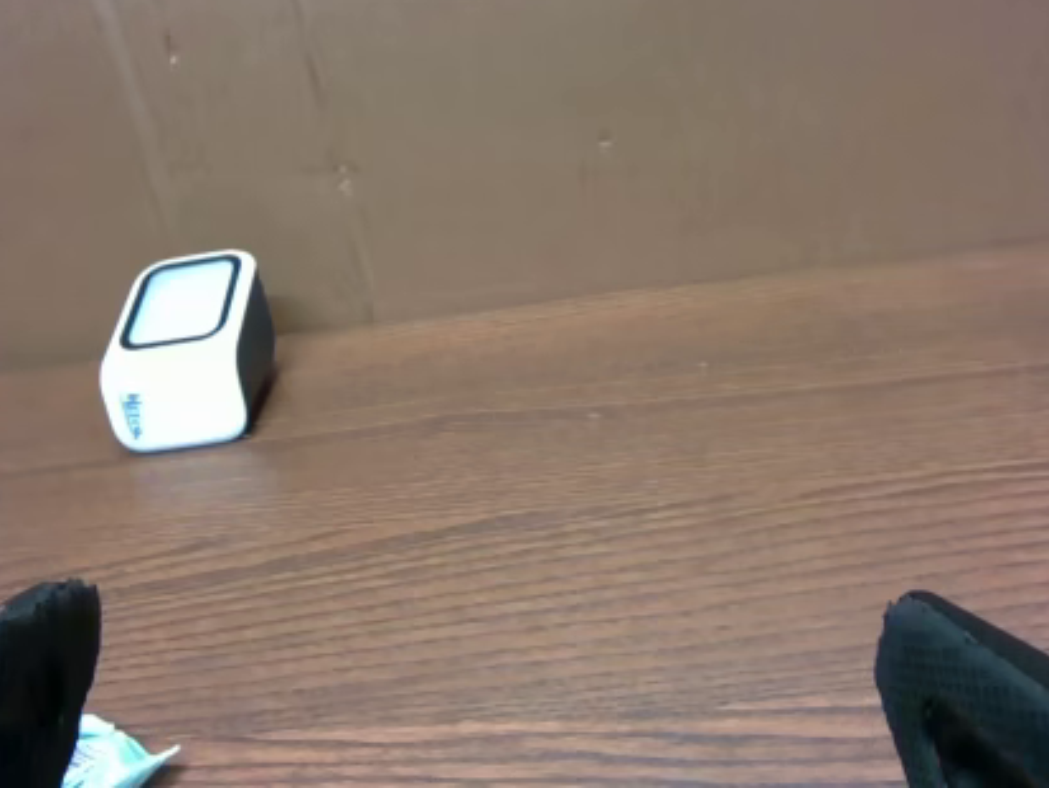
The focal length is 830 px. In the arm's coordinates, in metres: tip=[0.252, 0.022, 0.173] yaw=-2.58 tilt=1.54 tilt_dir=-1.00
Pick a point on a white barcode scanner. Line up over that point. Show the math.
White barcode scanner: at (186, 364)
Spot straight below the gripper: below the picture
Offset right in the picture ≈ -0.214 m
Offset up in the picture ≈ 0.372 m
Picture right, in the arm's axes = (cos(yaw), sin(yaw)) = (cos(-2.58), sin(-2.58)) = (-0.846, -0.533)
Picture up, in the arm's axes = (-sin(yaw), cos(yaw)) = (0.533, -0.846)
Move = offset right * picture right + offset up * picture up = -0.214 * (-0.846, -0.533) + 0.372 * (0.533, -0.846) = (0.379, -0.201) m
Target = tip + move = (0.252, 0.022) + (0.379, -0.201) = (0.631, -0.179) m
Distance to move = sqrt(0.379^2 + (-0.201)^2) = 0.429 m
Already lined up (within 0.02 m)? 0.429 >= 0.02, so no
